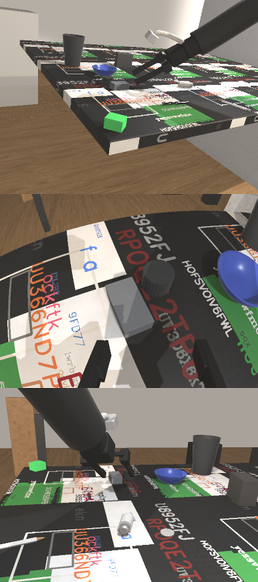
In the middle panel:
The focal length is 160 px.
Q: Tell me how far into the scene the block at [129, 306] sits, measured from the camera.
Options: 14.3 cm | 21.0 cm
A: 14.3 cm
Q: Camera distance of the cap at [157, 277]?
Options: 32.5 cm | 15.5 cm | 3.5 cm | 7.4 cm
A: 15.5 cm
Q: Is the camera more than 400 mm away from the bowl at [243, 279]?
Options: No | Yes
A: No
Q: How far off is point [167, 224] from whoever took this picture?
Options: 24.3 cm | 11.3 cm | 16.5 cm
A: 24.3 cm
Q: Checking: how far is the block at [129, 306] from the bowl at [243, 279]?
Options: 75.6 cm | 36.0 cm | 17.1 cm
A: 17.1 cm
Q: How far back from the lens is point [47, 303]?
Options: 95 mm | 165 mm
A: 165 mm
